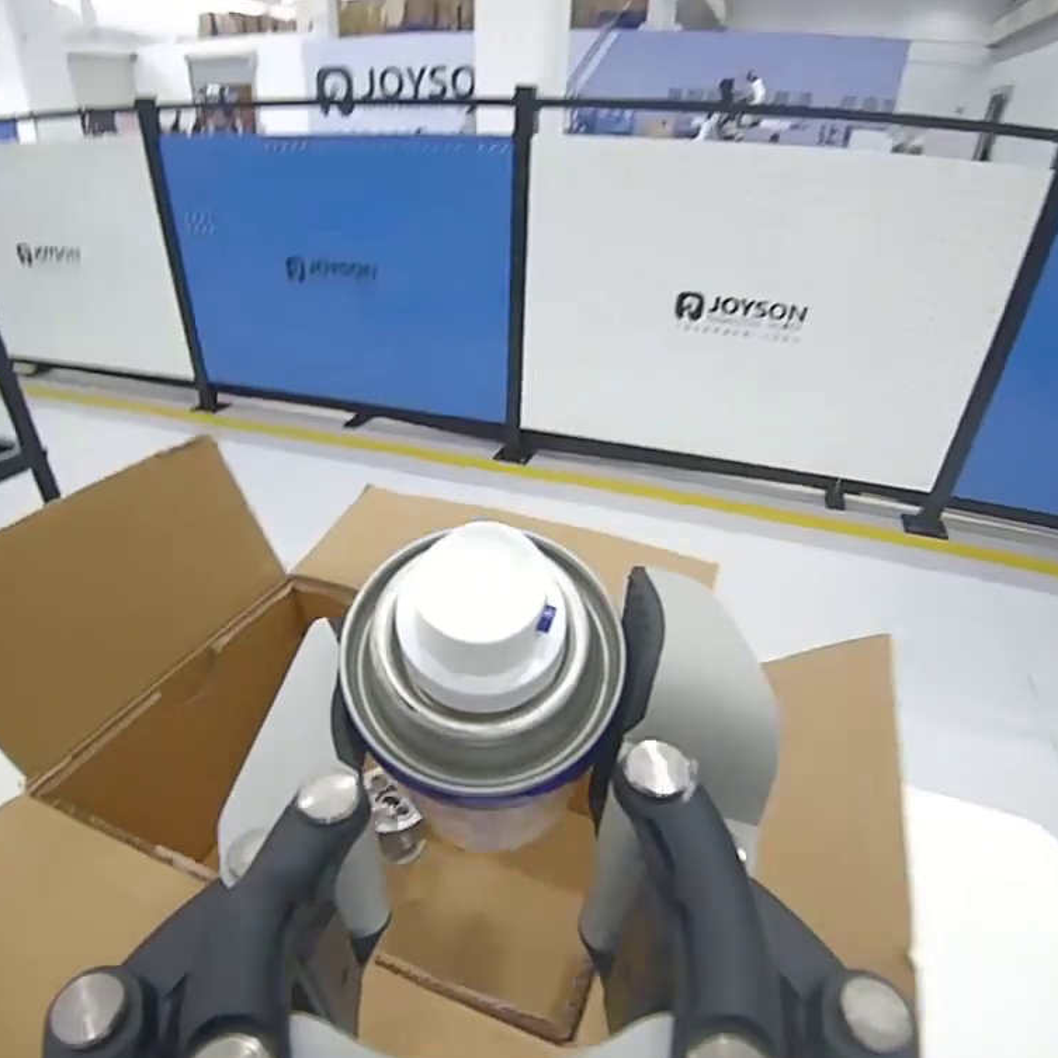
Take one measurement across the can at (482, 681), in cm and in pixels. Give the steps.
Physical span ≈ 4.2 cm
Endpoints: (381, 766), (599, 583)
Apparent span = √((599 - 381)² + (766 - 583)²) = 285 px
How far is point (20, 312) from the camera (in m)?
3.114
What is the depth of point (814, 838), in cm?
28.1
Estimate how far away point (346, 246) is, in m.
2.466
